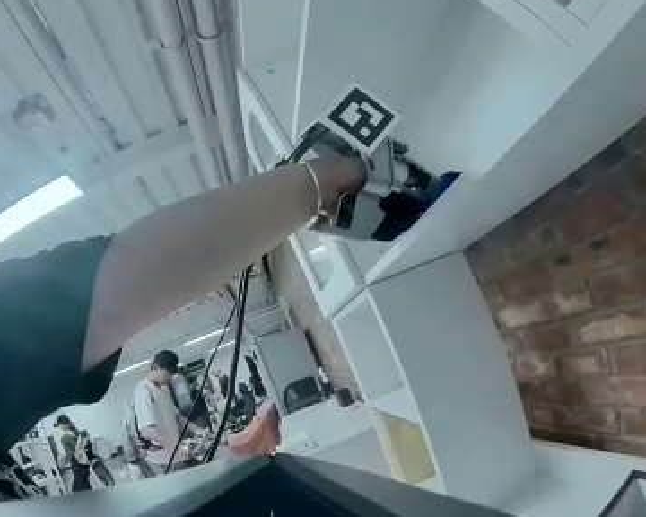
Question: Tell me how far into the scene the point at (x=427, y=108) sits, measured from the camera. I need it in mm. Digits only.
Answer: 530

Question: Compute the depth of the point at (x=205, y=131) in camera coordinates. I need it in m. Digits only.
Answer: 1.485

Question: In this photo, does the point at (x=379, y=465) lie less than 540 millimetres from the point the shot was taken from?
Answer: No.

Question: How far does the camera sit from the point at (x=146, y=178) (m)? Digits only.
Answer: 1.945

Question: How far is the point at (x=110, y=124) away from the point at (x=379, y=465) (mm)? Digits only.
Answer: 2528

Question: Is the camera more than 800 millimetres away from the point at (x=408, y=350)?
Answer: No.

